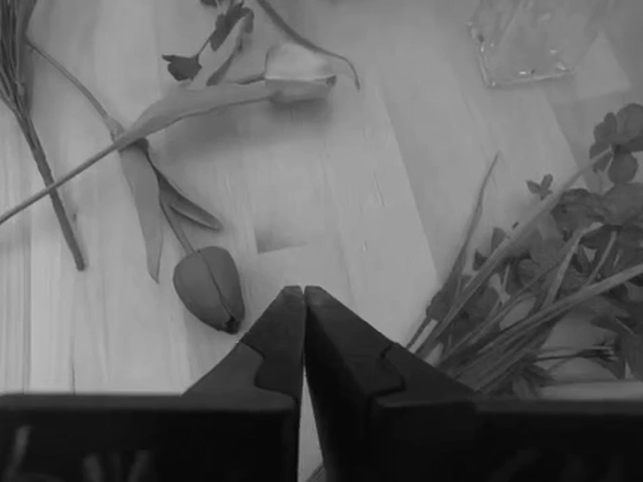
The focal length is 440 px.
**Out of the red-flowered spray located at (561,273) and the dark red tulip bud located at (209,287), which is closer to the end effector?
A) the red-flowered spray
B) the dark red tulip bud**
B

